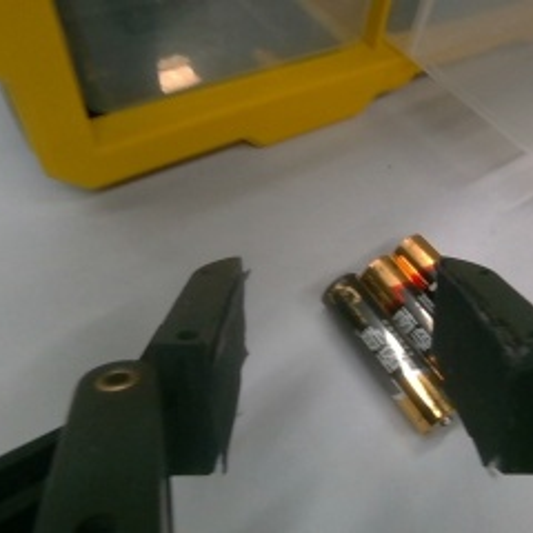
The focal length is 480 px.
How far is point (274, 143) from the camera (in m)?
0.195
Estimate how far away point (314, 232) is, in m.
0.171
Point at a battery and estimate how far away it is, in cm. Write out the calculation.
Position in the image: (423, 403)
Edges: (336, 283), (437, 423)
Apparent size = √((437 − 336)² + (423 − 283)²) = 173 px
Physical size ≈ 4.9 cm
Distance = focal length × physical size ÷ apparent size = 480 × 4.9 ÷ 173 = 13.6 cm
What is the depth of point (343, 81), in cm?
18.9
